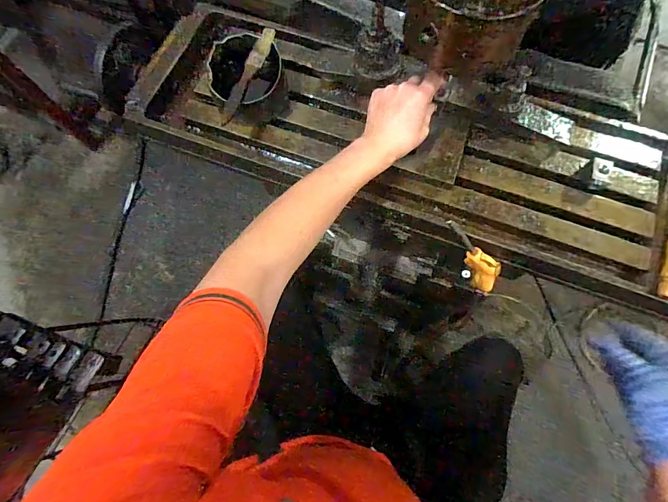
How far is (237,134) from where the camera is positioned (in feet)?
1.641

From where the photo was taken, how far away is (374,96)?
0.436 m

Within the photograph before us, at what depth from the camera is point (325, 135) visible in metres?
0.524

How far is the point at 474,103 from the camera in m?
0.483

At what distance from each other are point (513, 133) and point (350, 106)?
0.226 m

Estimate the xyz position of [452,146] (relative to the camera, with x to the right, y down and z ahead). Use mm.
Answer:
(155, -138, 484)

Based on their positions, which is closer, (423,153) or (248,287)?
(248,287)

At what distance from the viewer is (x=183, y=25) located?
584 millimetres

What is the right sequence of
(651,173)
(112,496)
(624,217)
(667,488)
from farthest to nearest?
(651,173)
(624,217)
(667,488)
(112,496)

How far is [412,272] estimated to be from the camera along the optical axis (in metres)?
0.648

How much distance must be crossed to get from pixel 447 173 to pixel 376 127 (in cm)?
11.6

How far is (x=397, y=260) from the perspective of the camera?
64.8 centimetres

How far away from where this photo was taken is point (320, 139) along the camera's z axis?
1.711 ft

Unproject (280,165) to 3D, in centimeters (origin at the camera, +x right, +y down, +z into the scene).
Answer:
(-7.5, -12.0, 51.6)

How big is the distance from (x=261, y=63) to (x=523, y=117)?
1.138 ft

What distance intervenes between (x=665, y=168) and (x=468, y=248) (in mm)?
315

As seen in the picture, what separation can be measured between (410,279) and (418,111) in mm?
311

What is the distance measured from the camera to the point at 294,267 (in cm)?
36.7

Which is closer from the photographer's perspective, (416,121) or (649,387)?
(649,387)

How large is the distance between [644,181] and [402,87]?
13.86 inches

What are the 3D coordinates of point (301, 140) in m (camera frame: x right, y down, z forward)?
(-0.046, -0.158, 0.520)

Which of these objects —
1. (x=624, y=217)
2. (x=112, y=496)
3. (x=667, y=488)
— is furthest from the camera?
(x=624, y=217)

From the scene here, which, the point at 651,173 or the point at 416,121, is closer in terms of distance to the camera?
the point at 416,121
